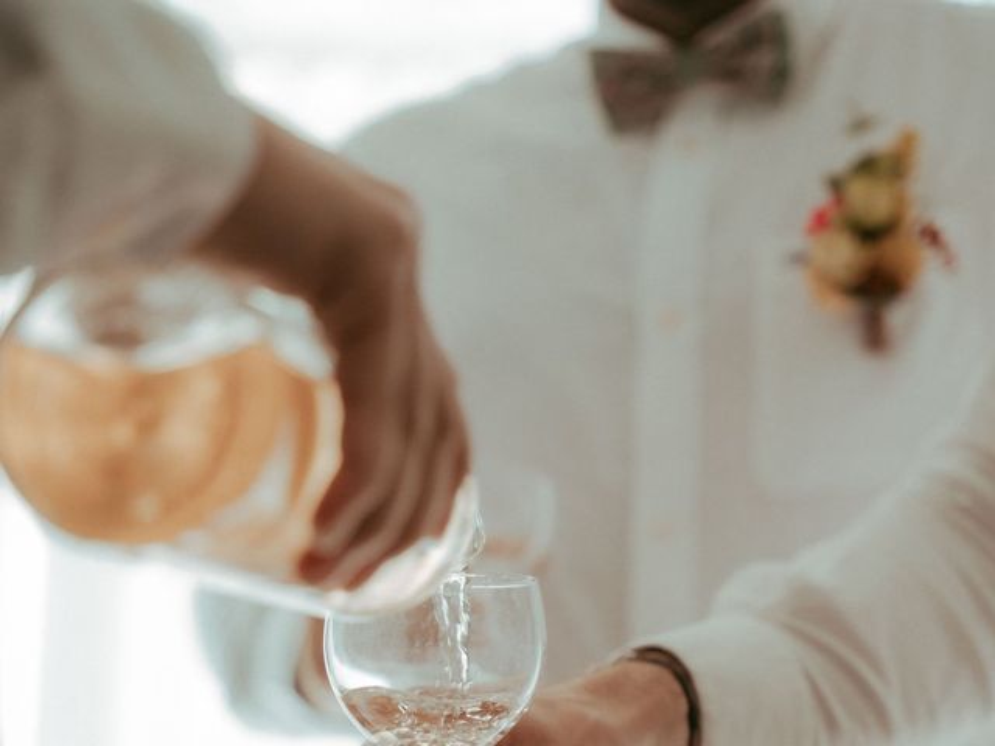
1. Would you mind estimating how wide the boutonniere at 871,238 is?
0.08m
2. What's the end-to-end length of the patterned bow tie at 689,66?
0.11m
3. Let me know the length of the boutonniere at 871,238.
0.12m
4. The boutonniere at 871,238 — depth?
1.25m
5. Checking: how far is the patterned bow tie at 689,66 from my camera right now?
1.34m
